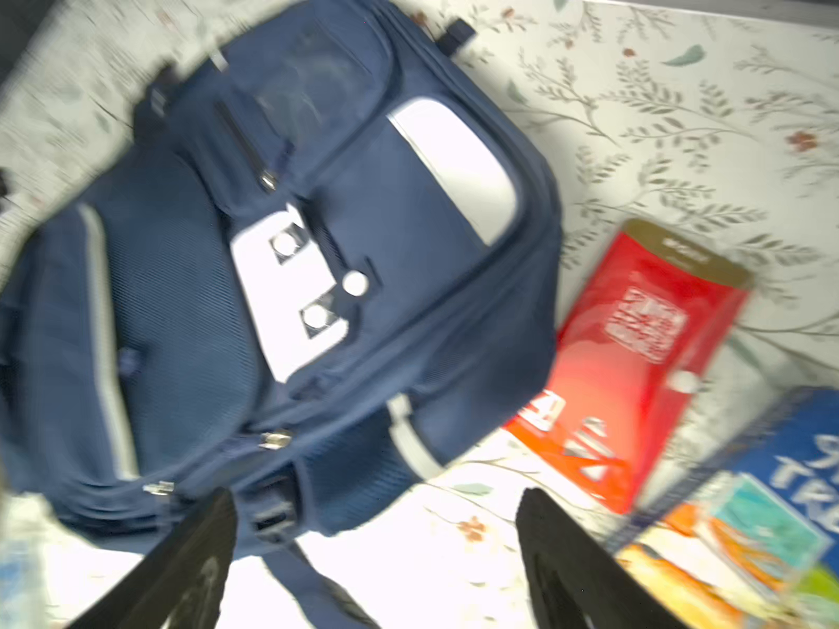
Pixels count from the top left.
Splitting the photo into two halves along a vertical line through the gripper, is the book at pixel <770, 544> missing from the left or right part?
left
If the book slid sideways at a constant speed, which way, left or right, would get it out of the photo later?
left
Which way, right or left, is the wrong direction to pan the camera to centre the navy student bag at pixel <273, 324>?
right
